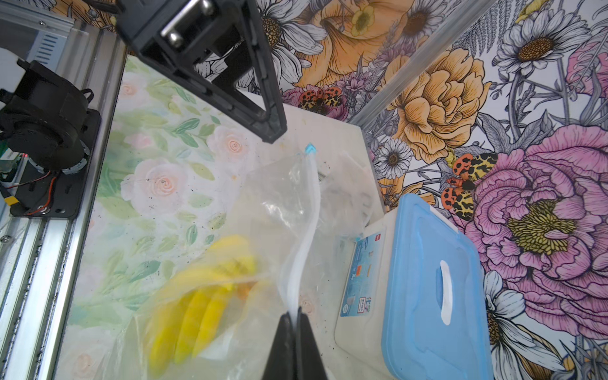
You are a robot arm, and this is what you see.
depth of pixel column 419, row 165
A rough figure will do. ~0.69 metres
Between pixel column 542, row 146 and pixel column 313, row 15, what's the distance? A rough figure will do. ~0.56 metres
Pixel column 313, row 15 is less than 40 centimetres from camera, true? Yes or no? no
